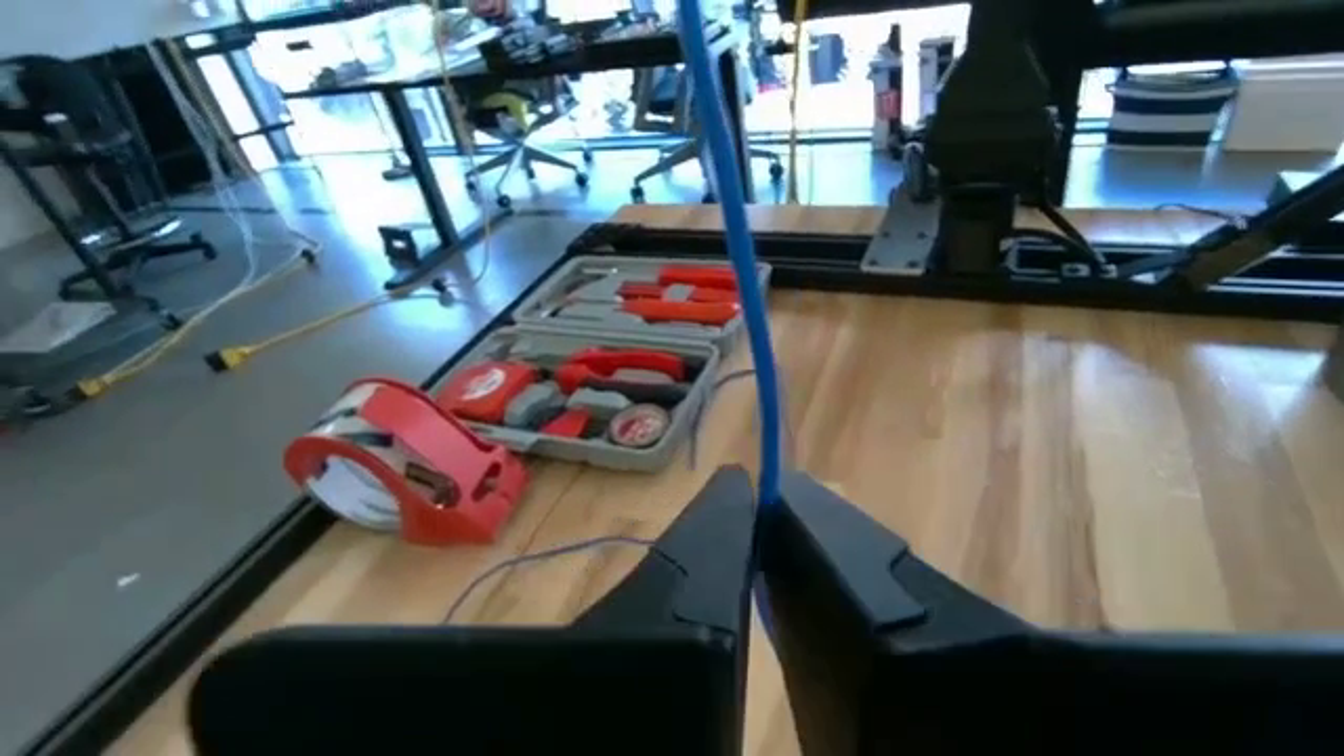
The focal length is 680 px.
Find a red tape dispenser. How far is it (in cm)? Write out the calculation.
Position in the image: (393, 465)
Endpoints: (324, 416), (496, 532)
Span in pixels = sqrt((496 - 324)^2 + (532 - 416)^2) = 207 px
True span ≈ 12.2 cm
Distance = focal length * true span / span in pixels = 680 * 12.2 / 207 = 40.1 cm
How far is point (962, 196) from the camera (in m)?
0.506
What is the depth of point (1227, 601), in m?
0.306
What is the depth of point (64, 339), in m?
2.792
